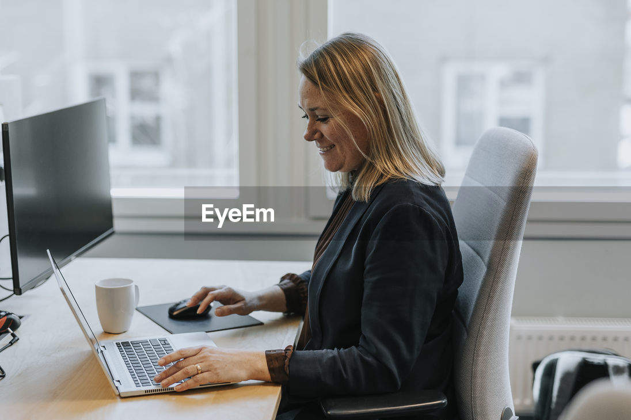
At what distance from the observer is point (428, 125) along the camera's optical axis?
216 cm

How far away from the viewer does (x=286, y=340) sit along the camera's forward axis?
1309 mm

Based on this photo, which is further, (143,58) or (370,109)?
(143,58)

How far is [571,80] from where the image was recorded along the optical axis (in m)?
2.10

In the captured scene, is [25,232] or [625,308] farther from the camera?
[625,308]

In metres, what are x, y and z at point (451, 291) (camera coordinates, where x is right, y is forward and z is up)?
(0.23, 1.17, -0.14)

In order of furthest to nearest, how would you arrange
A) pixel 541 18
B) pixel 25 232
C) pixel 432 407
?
pixel 541 18 → pixel 25 232 → pixel 432 407

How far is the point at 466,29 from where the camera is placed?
207 centimetres

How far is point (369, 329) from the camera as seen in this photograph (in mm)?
1076

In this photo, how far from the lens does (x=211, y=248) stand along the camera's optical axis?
216 cm

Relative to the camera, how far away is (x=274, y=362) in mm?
1096

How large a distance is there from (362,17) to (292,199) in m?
0.58

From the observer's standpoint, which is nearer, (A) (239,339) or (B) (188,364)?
(B) (188,364)

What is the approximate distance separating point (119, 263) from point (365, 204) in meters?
0.87

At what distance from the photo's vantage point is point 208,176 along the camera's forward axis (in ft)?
7.24

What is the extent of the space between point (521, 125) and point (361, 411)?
4.51ft

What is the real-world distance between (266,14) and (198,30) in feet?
0.82

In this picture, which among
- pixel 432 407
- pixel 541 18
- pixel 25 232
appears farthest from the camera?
pixel 541 18

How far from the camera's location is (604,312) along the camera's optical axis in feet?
6.95

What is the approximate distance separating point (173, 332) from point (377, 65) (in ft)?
2.07

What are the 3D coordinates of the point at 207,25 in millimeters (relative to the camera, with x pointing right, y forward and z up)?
(-331, 2115, 565)

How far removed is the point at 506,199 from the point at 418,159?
19 cm

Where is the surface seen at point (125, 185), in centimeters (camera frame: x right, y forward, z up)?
(-62, 224, 8)
